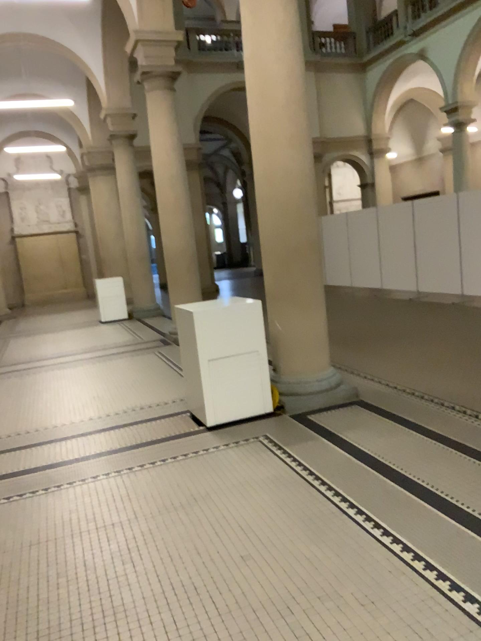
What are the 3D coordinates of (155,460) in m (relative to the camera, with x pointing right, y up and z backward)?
(-0.62, -1.03, -3.87)

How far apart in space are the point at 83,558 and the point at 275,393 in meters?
2.37

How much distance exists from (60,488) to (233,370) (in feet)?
5.22

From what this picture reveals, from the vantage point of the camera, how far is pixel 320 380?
479 centimetres

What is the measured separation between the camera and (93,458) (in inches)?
159

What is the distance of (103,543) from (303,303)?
2.61 metres

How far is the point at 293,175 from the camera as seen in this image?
4.47m

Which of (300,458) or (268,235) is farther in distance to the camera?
(268,235)

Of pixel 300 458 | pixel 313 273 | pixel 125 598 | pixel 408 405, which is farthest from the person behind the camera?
pixel 313 273

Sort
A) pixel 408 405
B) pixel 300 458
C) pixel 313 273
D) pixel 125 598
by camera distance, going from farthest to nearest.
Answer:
pixel 313 273 → pixel 408 405 → pixel 300 458 → pixel 125 598

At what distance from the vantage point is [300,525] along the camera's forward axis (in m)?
2.77

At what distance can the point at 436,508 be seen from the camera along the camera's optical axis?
278 cm

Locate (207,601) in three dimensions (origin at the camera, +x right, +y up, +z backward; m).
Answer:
(-0.14, -1.19, -2.26)

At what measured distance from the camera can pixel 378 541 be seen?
101 inches

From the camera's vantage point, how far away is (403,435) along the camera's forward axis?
3.83 metres

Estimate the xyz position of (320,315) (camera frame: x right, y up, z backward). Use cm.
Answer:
(71, 3, -480)

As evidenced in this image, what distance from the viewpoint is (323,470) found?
11.1ft

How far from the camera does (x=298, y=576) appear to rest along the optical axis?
7.76ft

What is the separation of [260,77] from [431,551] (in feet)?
12.1

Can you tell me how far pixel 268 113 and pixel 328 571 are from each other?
3496mm

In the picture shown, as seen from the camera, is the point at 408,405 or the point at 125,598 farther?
the point at 408,405

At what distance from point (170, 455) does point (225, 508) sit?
0.98 meters
